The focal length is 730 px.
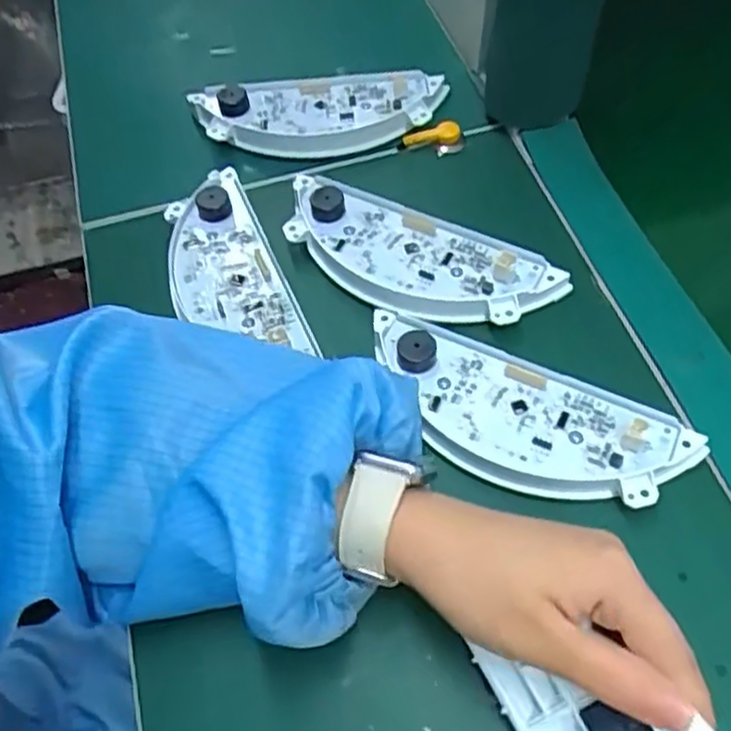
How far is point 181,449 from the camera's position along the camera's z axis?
1.027 feet

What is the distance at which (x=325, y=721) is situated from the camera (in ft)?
1.043

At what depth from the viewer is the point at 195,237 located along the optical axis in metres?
0.455

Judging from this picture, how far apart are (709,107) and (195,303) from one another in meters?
0.983

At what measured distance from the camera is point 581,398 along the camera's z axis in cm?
38.0

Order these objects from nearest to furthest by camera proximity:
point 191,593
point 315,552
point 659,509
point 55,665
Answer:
1. point 315,552
2. point 191,593
3. point 659,509
4. point 55,665

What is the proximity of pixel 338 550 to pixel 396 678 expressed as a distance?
0.071 m

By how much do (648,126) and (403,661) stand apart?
0.989 m

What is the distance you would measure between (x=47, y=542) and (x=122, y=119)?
0.623 m

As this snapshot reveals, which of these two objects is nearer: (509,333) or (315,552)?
(315,552)

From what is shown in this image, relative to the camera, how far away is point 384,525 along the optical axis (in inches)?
11.66

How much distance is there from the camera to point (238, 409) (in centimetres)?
31.8

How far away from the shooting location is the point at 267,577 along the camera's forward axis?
27.8 cm

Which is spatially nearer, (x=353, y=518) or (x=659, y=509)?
(x=353, y=518)

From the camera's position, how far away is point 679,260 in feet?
2.784

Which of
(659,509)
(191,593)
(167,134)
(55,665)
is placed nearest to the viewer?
(191,593)

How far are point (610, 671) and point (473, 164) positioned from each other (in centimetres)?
36.7

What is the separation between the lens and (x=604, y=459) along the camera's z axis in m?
0.361

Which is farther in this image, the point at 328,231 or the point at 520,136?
the point at 520,136

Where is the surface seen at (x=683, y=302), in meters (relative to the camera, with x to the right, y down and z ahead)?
(0.199, -0.040, 0.458)

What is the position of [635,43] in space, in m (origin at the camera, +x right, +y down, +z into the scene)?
(0.345, -0.413, 0.937)

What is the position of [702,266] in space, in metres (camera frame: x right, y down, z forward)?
(0.391, -0.115, 0.848)

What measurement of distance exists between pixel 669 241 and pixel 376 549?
2.231 feet
